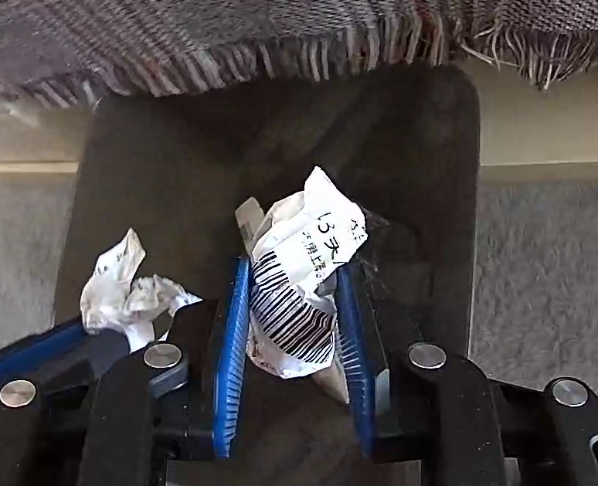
Query: Which one's nearer, the spot at pixel column 467, row 186 or the spot at pixel column 45, row 170?
Result: spot at pixel column 467, row 186
Query: Estimate how far from the lens the spot at pixel column 195, row 192 is. Use centimeters. Number only.
Result: 20.3
Query: I'm trying to figure out if the spot at pixel column 440, row 380 or the spot at pixel column 272, row 304 is closer to the camera. Which?
Result: spot at pixel column 440, row 380
Query: Need depth of the spot at pixel column 177, row 199 from the camera. Use centimeters. Number only.
Result: 20.6
Query: How far from the camera would you say the spot at pixel column 412, row 392 is? Use centimeters. Number only.
Result: 8.0
Query: what's the real distance the spot at pixel column 177, row 199 to the spot at pixel column 440, row 380
Use centimeters. Number only.
Result: 15.6
